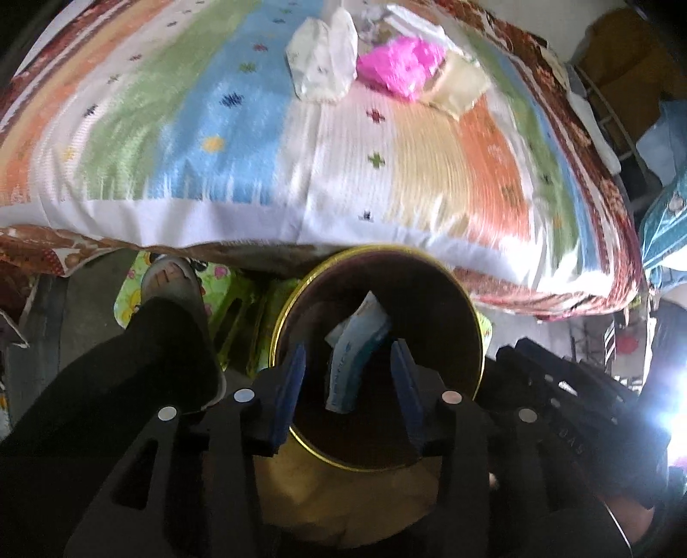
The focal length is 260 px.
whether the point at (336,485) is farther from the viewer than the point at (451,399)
Yes.
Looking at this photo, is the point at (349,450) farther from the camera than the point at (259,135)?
Yes.
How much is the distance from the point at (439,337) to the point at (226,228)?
30.7 cm.
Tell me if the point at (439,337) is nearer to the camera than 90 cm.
Yes.
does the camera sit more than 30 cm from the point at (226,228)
No.
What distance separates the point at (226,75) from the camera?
19.7 cm.
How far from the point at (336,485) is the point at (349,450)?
7.9 cm.
